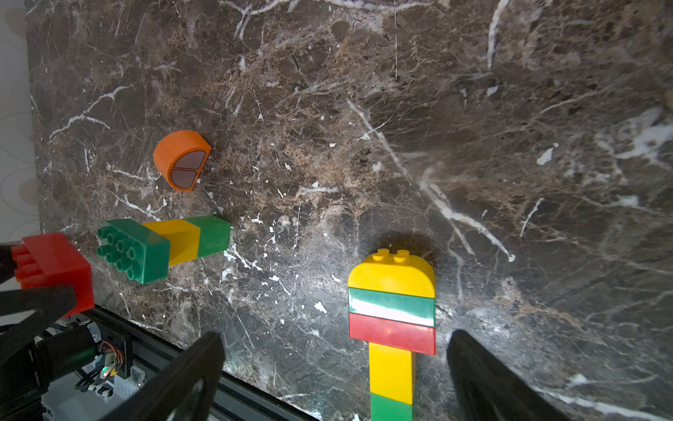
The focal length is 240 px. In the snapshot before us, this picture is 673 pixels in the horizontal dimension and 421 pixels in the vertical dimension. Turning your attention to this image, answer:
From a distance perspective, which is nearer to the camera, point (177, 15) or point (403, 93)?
point (403, 93)

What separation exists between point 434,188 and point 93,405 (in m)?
0.698

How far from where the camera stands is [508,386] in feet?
0.216

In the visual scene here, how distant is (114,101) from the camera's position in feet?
1.178

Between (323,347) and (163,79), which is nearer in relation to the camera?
(323,347)

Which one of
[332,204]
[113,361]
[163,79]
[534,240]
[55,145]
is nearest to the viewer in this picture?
[534,240]

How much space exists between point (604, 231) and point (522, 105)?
0.291 feet

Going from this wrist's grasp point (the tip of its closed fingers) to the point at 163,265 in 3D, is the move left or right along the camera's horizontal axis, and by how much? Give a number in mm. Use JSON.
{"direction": "left", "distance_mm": 145}

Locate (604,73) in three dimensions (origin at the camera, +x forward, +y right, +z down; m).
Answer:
(0.142, 0.162, -0.076)

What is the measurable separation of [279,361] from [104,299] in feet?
1.239

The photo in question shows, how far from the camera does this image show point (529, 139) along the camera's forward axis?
0.159 meters

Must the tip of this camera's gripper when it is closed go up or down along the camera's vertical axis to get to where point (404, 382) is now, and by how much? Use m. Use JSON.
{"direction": "down", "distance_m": 0.068}

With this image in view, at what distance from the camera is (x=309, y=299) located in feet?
0.785

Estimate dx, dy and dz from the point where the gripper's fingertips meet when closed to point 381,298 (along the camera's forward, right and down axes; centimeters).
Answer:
(7.9, 3.4, 1.1)

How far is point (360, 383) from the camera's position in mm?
223

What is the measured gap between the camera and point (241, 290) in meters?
0.277

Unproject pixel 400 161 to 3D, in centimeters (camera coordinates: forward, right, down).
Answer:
(19.4, 5.4, -3.6)

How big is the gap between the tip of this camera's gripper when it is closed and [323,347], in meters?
0.163

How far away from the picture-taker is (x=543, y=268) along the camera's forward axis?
0.525ft

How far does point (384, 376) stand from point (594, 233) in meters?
0.166

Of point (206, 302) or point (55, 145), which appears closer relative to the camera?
point (206, 302)

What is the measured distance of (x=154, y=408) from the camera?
62 mm

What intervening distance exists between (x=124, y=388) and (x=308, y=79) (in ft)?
1.787

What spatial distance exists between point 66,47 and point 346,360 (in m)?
0.646

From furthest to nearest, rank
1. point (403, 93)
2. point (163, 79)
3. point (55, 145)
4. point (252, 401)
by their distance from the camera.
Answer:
point (55, 145) > point (163, 79) > point (252, 401) > point (403, 93)

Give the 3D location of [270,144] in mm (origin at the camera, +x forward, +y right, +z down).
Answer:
(247, -68, -63)

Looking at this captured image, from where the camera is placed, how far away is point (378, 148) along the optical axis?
201 mm
